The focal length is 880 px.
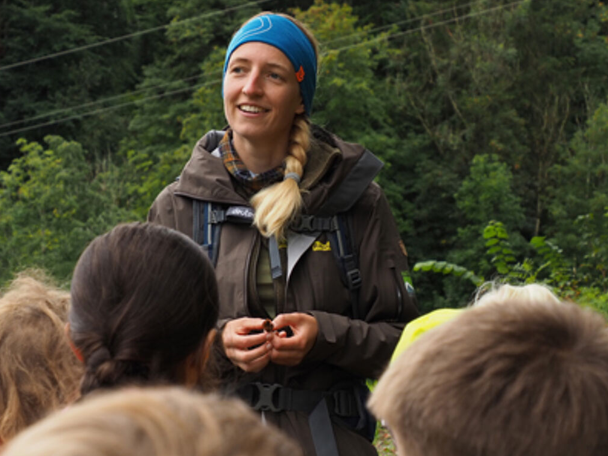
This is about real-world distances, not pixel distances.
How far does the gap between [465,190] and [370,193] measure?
27.0m

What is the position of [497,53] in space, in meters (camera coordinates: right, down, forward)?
(6.77, -6.12, 30.75)

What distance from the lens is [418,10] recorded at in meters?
33.8

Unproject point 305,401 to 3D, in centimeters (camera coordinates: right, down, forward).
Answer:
(0, 45, 231)

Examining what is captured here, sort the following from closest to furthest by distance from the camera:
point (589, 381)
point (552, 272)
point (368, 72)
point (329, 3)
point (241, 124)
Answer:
point (589, 381) < point (241, 124) < point (552, 272) < point (368, 72) < point (329, 3)

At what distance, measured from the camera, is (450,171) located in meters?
30.7

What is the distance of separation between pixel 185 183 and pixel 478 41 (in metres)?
30.0

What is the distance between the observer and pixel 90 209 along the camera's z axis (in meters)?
25.5

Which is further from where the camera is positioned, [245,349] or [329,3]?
[329,3]

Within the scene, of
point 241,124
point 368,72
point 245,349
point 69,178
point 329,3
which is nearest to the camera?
point 245,349

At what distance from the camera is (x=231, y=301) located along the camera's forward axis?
2348 mm

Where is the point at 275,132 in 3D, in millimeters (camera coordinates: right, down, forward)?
(-85, -284, 2606)

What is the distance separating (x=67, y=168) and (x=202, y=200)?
24.4 metres

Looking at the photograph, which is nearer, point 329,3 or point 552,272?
point 552,272

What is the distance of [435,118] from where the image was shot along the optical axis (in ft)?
104

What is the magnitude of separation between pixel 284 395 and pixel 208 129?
80.1ft

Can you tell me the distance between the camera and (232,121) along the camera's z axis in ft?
8.58

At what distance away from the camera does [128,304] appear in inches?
64.9

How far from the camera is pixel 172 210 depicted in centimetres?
247

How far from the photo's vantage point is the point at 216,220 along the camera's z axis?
2.42 m

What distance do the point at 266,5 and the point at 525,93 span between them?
1125 cm

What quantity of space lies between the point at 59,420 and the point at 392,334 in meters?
1.64

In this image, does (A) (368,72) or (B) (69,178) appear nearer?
(B) (69,178)
